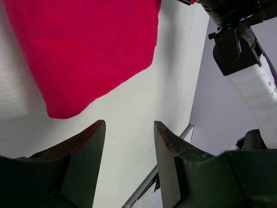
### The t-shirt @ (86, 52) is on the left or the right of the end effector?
Left

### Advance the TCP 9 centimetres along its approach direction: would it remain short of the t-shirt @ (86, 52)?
No

